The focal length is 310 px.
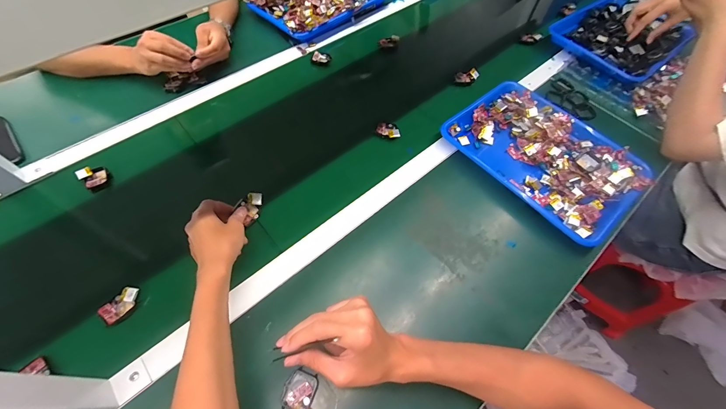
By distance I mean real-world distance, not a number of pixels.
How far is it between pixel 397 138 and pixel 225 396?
1.610ft

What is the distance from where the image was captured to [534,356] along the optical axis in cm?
39.4

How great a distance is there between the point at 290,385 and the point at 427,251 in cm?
27.1

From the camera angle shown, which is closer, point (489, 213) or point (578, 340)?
point (489, 213)

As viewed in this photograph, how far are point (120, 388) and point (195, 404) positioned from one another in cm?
18.0

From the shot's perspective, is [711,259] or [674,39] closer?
[711,259]

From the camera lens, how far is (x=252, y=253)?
0.520 metres

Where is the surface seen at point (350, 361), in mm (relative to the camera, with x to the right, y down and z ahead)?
(-13, 169, 337)

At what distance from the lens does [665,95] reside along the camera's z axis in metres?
0.676

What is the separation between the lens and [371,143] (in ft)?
2.072

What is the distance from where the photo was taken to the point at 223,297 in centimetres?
37.3

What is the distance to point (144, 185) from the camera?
826mm

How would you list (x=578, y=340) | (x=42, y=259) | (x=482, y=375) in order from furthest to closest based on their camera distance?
(x=578, y=340) > (x=42, y=259) > (x=482, y=375)

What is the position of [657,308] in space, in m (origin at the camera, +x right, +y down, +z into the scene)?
(0.840, 0.295, 0.895)

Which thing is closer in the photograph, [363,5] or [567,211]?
[567,211]

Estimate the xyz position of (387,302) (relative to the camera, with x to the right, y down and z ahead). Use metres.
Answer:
(0.036, 0.144, 0.461)

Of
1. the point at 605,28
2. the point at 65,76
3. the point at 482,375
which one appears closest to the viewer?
the point at 482,375

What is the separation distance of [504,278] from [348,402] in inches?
11.64

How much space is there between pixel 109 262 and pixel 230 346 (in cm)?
54.2

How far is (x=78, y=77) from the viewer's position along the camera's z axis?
2.211 feet

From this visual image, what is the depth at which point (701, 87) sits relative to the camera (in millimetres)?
587

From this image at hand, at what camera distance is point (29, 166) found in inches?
21.72

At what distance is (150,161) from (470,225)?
24.13 inches
